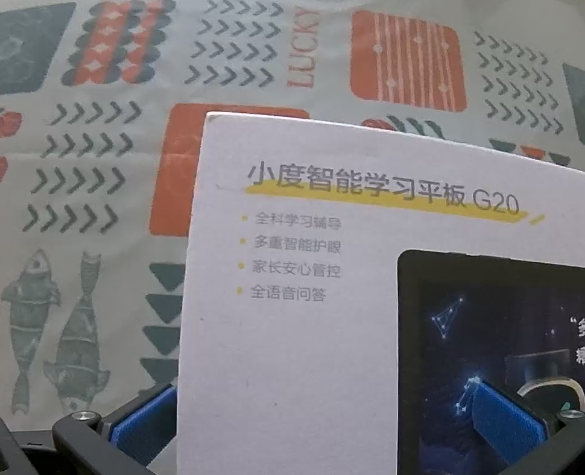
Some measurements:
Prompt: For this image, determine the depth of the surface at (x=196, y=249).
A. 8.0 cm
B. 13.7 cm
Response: B

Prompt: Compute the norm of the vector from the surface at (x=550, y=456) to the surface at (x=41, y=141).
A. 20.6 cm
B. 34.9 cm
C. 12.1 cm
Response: B

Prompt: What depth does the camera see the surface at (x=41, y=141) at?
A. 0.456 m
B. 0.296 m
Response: B

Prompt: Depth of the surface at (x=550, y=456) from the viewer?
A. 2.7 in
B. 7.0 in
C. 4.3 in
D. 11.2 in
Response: A

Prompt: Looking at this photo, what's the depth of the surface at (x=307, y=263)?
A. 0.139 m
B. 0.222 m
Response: A

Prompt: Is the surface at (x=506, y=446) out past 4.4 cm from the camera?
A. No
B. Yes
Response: B

